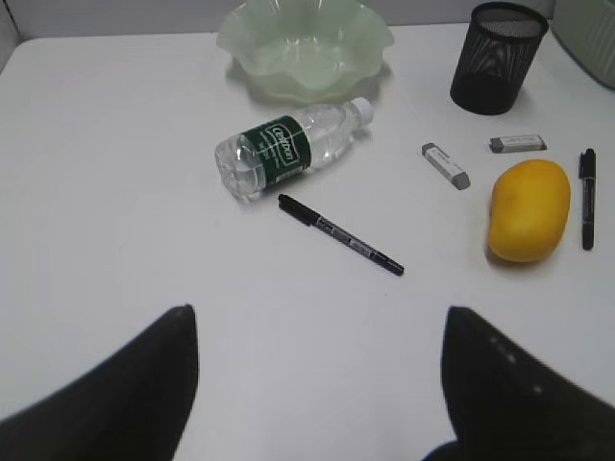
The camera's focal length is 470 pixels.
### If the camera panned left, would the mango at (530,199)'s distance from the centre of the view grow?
Yes.

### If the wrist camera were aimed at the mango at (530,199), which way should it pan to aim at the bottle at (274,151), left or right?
Left.

